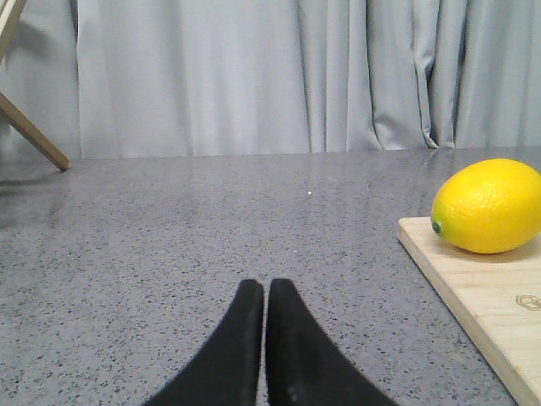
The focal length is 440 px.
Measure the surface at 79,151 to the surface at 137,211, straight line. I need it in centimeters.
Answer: ~30.1cm
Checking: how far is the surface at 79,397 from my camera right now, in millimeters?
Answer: ~236mm
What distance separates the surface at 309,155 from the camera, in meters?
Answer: ~0.703m
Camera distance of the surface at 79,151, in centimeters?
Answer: ~72.4cm
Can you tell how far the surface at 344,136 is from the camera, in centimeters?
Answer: ~71.7cm
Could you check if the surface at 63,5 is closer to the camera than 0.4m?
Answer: No
